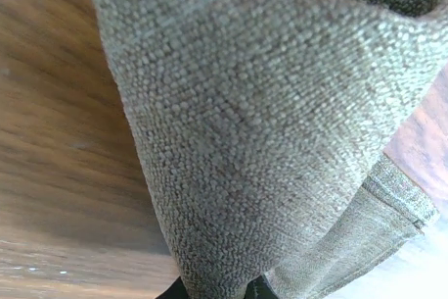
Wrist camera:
Would you need to slide right to line up with the cloth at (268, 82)?
Answer:
yes
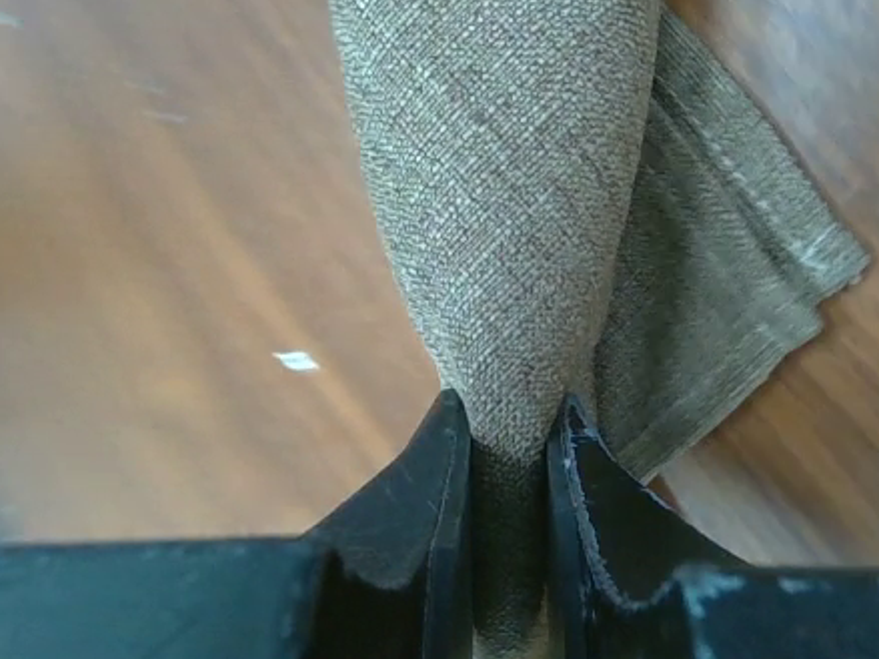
Would you need to slide right to line up with the cloth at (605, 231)?
Answer:
yes
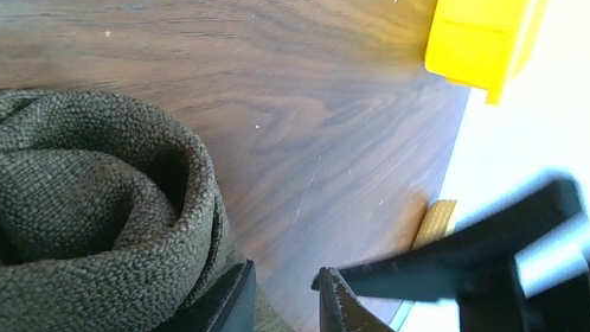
Would you need to slide right to line up with the cloth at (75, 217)?
Answer:
no
